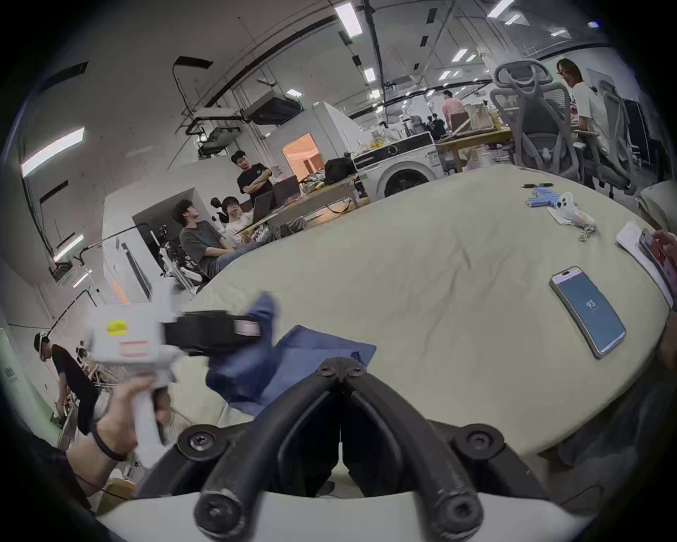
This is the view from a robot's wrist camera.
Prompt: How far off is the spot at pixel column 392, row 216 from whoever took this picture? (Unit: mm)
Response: 707 millimeters

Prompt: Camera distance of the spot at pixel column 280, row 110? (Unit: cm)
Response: 421.5 centimeters

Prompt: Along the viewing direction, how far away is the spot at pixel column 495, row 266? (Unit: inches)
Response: 10.9 inches

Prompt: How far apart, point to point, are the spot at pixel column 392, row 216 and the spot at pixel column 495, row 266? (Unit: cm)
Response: 47.8 centimeters

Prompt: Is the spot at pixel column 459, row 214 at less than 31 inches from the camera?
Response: yes

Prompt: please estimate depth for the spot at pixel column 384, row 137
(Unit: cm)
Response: 136.9 centimeters

